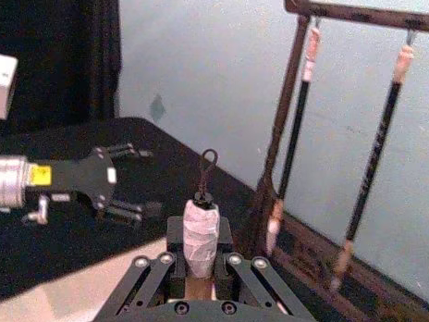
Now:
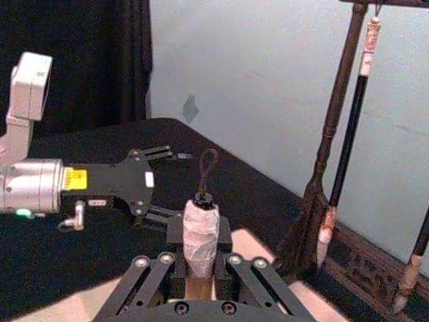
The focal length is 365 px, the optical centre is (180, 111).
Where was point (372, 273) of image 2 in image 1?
[312, 259]
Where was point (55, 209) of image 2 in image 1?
[19, 204]
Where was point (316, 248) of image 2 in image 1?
[266, 238]
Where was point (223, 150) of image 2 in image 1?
[187, 148]
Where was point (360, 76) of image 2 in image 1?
[303, 81]
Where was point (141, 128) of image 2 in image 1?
[108, 126]
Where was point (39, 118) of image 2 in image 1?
[4, 117]
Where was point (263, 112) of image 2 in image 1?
[226, 112]
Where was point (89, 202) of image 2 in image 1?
[52, 196]
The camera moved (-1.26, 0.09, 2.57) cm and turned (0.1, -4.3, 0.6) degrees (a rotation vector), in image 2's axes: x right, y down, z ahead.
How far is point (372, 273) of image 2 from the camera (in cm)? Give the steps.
Match in image 1: (312, 259)
Lens distortion: small
With the camera's turn undone = (312, 259) rotated by (-0.1, 4.3, -0.6) degrees = (346, 263)
Parallax in x = 346 - 372 = -26 px
Pixels from centre = 346 - 180 = 166 px
Depth = (focal length * move right - pixels from centre * move ahead) / parallax = (365 * (-1.26) - 166 * 2.57) / (-26) = (-459.9 - 426.62) / (-26) = -886.52 / (-26) = 34.1 cm
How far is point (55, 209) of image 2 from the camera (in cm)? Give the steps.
Match in image 1: (19, 204)
Lens distortion: small
With the camera's turn undone = (19, 204) rotated by (-0.1, 4.3, -0.6) degrees = (52, 203)
Parallax in y = 203 - 209 = -6 px, too small to triangulate
Estimated depth: about 36.9 cm
